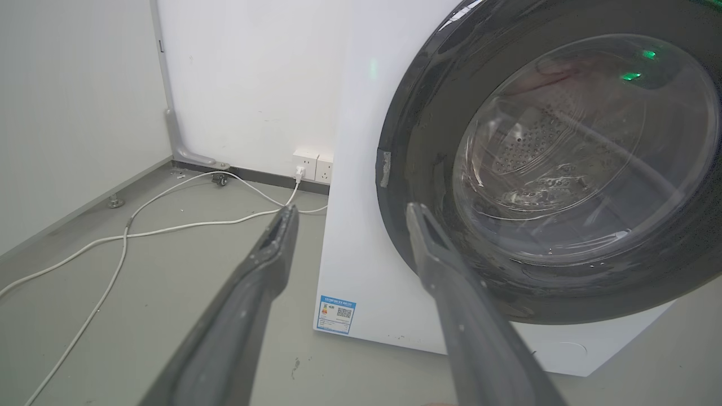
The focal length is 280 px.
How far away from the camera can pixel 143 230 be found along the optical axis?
2.703ft

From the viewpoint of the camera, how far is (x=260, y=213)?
0.98 metres

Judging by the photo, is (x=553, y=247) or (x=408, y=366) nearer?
(x=553, y=247)

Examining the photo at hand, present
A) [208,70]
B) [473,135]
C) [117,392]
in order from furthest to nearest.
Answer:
[208,70], [117,392], [473,135]

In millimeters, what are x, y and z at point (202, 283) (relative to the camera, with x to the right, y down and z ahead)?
(-402, 229, 698)

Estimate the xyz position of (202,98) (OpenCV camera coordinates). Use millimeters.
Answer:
(-562, -342, 978)

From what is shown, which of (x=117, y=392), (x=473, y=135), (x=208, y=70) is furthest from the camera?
(x=208, y=70)

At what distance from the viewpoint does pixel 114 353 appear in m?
0.52

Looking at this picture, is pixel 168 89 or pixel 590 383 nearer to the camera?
pixel 590 383

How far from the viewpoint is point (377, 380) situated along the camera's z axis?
1.807 ft

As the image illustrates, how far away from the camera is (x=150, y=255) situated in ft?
2.45

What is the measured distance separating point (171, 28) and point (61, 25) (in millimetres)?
320

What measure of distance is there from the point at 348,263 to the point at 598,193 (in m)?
0.39

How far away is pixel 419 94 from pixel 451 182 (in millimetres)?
128

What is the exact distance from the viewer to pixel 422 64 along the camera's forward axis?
0.28 metres

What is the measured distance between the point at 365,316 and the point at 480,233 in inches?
11.16

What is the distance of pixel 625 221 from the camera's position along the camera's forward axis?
375 millimetres

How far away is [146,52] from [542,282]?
117.0cm

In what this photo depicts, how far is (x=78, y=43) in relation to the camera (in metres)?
0.63

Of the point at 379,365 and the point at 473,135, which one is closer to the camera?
the point at 473,135

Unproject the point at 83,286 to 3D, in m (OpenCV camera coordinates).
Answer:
(-0.667, 0.224, 0.632)

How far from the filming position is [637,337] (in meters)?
0.67

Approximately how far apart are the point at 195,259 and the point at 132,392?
339 mm
